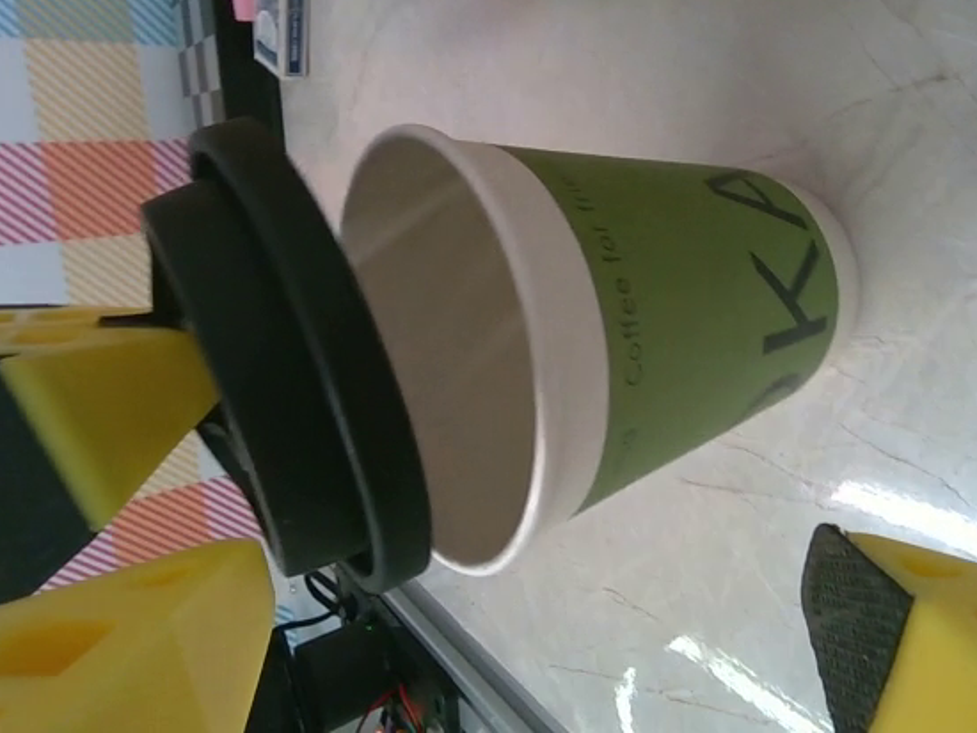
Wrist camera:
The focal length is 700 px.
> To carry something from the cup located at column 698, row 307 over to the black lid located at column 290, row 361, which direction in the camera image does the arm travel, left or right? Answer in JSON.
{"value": "left"}
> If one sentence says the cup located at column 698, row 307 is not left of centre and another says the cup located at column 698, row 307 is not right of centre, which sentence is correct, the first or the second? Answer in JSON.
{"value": "the first"}
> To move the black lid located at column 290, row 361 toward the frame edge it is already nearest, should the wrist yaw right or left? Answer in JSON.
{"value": "right"}
